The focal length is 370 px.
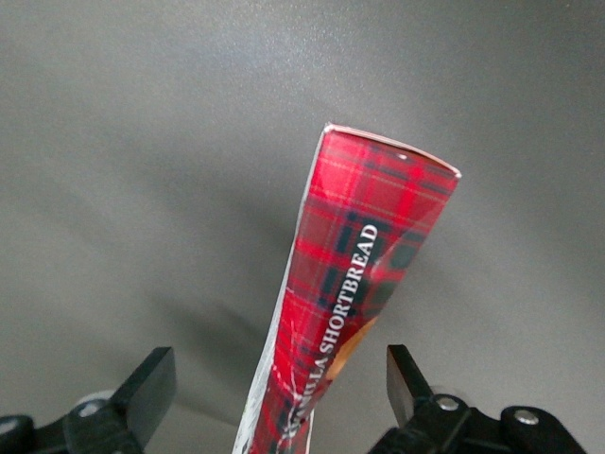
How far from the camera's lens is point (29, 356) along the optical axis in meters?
0.24

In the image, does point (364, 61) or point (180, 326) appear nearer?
point (364, 61)

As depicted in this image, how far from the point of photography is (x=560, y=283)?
225 mm

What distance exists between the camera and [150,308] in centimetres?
23.3

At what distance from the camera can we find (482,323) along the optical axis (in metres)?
0.23

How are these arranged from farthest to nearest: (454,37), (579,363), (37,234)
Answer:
(579,363) > (37,234) > (454,37)

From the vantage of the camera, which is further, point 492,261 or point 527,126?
point 492,261

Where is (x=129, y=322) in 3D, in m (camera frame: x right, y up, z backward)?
(-0.114, -0.058, -0.236)

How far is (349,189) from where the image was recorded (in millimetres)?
102

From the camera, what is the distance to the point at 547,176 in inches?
8.14

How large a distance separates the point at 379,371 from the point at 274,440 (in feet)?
0.45

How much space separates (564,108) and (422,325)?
14.7 centimetres

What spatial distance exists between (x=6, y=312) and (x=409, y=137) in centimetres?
27.3

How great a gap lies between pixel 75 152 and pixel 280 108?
119 mm

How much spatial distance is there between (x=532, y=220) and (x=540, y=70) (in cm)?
8.2

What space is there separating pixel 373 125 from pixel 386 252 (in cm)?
11.4

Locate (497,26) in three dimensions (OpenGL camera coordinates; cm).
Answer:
(9.8, 10.5, -18.6)

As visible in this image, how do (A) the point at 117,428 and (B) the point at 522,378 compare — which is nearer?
(A) the point at 117,428

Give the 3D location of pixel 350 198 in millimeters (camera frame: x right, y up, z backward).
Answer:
(13, 9, -102)

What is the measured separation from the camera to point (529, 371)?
24.3 centimetres

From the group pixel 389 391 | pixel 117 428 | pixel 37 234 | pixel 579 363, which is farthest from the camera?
pixel 579 363

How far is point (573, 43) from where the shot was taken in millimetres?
188

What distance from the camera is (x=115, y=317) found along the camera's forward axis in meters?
0.23
